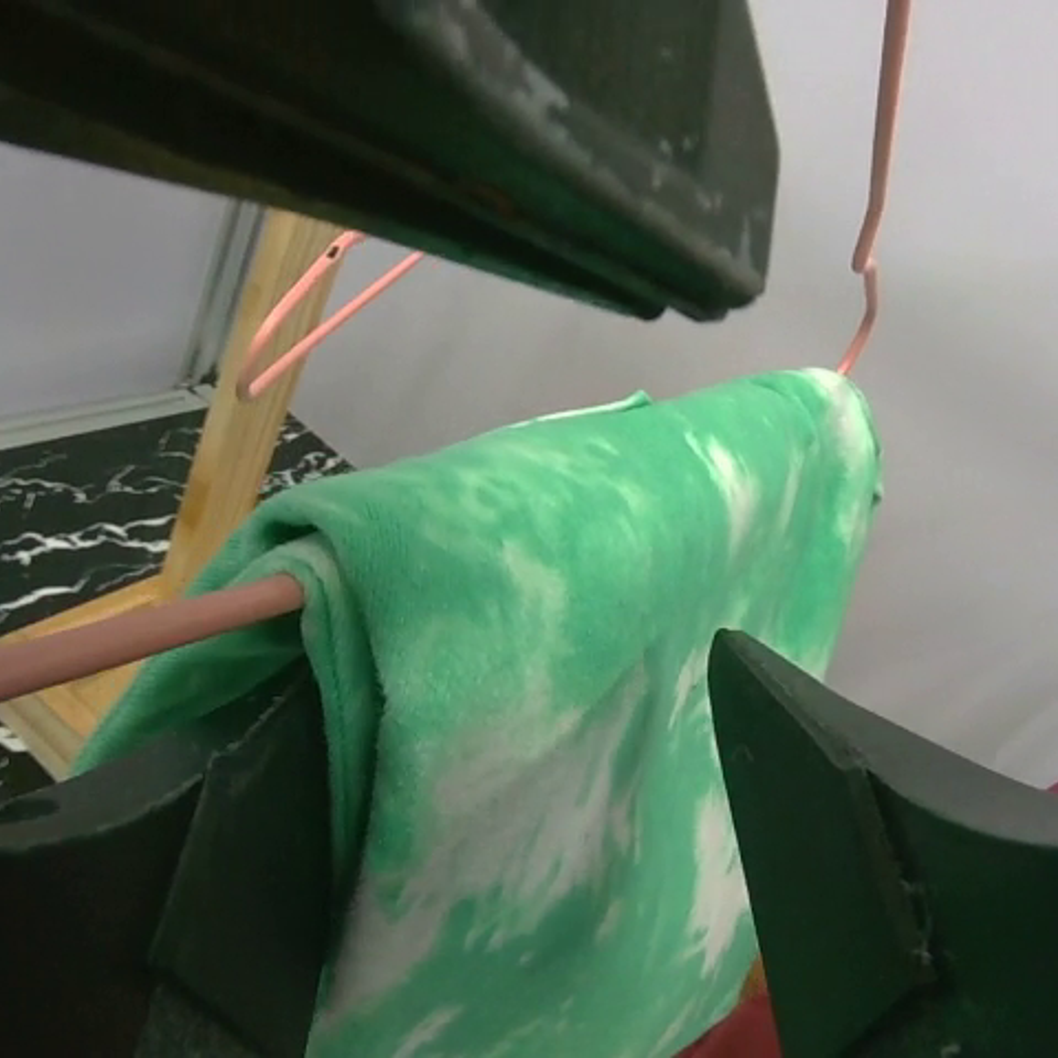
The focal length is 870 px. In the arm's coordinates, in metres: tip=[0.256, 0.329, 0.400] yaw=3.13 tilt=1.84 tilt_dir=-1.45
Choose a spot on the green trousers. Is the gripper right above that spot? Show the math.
Green trousers: at (560, 596)
Spot straight below the gripper: (536, 650)
Gap right in the image ≈ -0.005 m, after correcting for the viewing angle (in raw pixels, the point is right of the landing spot)
Gap up in the image ≈ -0.011 m, after correcting for the viewing angle (in raw pixels, the point is above the landing spot)
Image right, in the arm's axes = (cos(yaw), sin(yaw)) = (cos(3.13), sin(3.13)) = (-1.000, 0.012)
Image up, in the arm's axes = (-sin(yaw), cos(yaw)) = (-0.012, -1.000)
Move = gap right × image right + gap up × image up = -0.005 × (-1.000, 0.012) + (-0.011) × (-0.012, -1.000) = (0.005, 0.011) m
New position = tip + move = (0.256, 0.329) + (0.005, 0.011) = (0.261, 0.340) m
Length of the move = √(0.005² + 0.011²) = 0.012 m
Lined up (within 0.02 m)? 0.012 < 0.02, so yes
